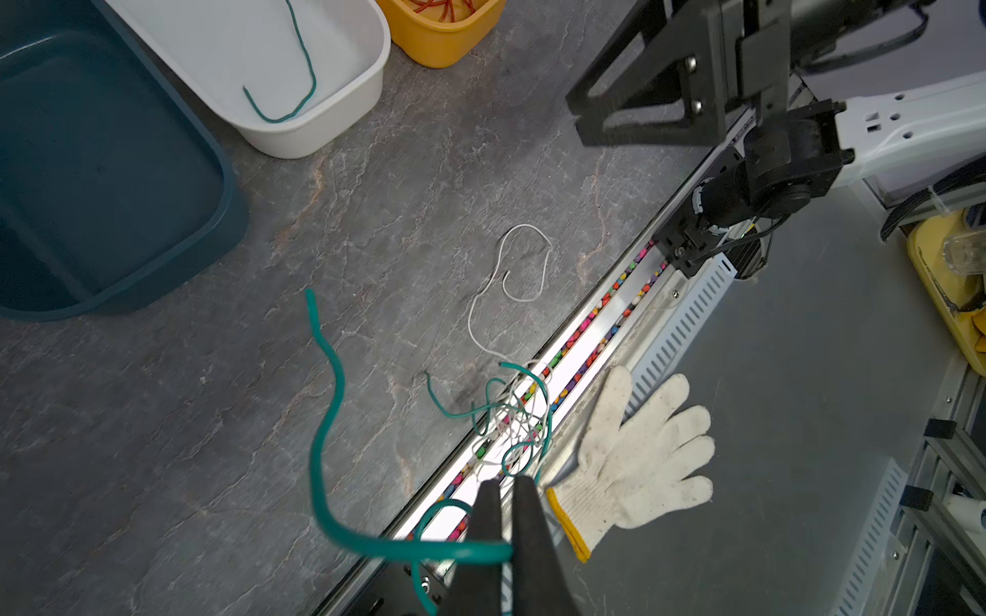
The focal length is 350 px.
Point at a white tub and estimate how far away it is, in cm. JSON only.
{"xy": [227, 45], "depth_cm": 32.6}
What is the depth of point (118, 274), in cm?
27.8
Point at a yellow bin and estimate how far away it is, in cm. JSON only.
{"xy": [436, 43], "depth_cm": 34.1}
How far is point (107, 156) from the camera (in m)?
0.287
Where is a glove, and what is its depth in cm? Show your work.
Pixel: (628, 484)
Opposite edges: (599, 398), (658, 516)
Apparent span = sqrt((658 - 599)^2 + (516 - 398)^2) = 132 px
True span ≈ 13.3 cm
Depth = focal length * true span / apparent span = 350 * 13.3 / 132 = 35.3 cm
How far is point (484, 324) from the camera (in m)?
0.358
